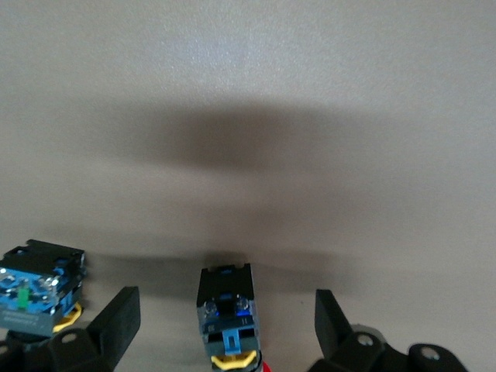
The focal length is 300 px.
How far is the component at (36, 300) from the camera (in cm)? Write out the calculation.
Physical size: about 4.8 cm
Opposite edges: (31, 333), (47, 242)
Size in pixels = sqrt((47 - 31)^2 + (333 - 242)^2) = 92 px
Distance from the camera = focal length * physical size / size in pixels = 300 * 4.8 / 92 = 15.7 cm
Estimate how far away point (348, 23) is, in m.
0.139
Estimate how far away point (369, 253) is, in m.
0.176
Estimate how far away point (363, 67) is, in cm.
14.5
